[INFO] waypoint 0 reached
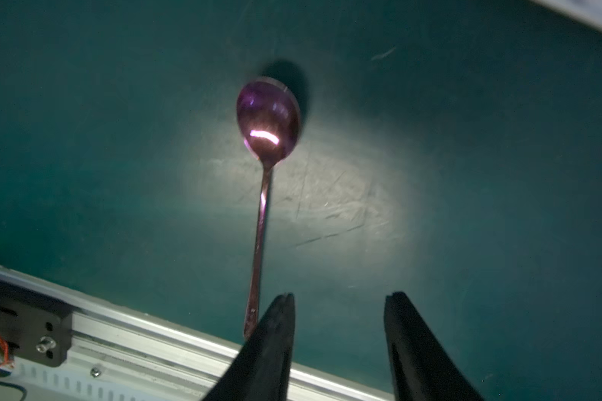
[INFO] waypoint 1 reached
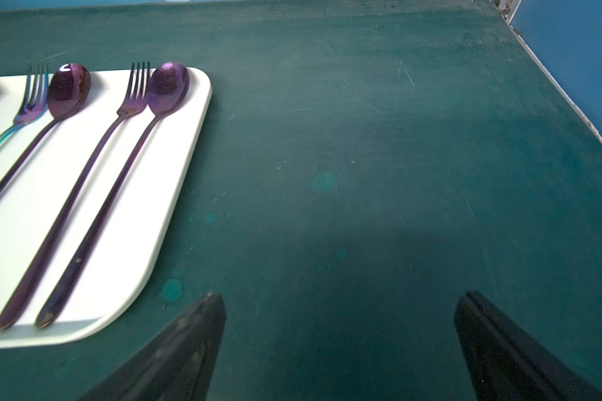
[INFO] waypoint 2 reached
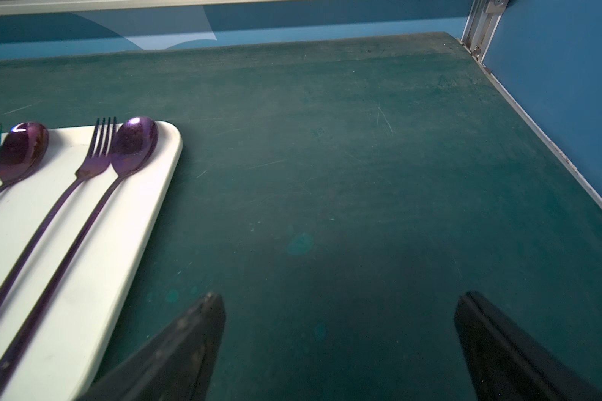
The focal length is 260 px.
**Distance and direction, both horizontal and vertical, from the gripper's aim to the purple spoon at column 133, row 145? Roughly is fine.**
Roughly 19 centimetres to the left and 0 centimetres up.

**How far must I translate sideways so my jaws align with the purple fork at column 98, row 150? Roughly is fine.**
23 centimetres to the left.

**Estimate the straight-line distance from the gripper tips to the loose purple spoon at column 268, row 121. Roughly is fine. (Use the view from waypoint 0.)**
approx 10 centimetres

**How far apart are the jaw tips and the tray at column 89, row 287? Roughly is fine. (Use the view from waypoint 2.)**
It measures 18 centimetres.

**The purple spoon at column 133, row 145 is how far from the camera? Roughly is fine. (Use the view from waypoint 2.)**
Estimated at 25 centimetres.

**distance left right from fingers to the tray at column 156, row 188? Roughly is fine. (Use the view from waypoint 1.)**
14 centimetres to the left, approximately.

